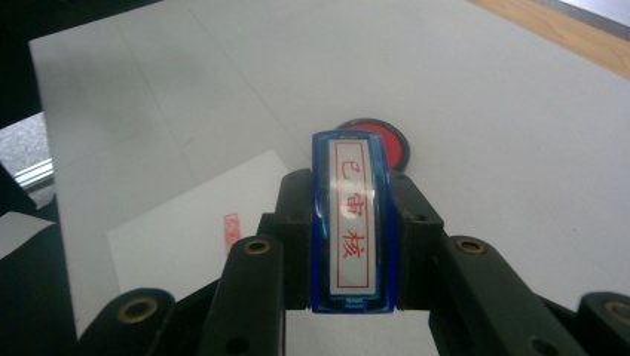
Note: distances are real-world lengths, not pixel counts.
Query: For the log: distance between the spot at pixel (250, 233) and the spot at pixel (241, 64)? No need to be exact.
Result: 212 millimetres
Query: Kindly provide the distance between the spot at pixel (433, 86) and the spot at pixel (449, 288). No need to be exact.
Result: 293 millimetres
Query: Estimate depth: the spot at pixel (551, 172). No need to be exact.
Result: 252 millimetres
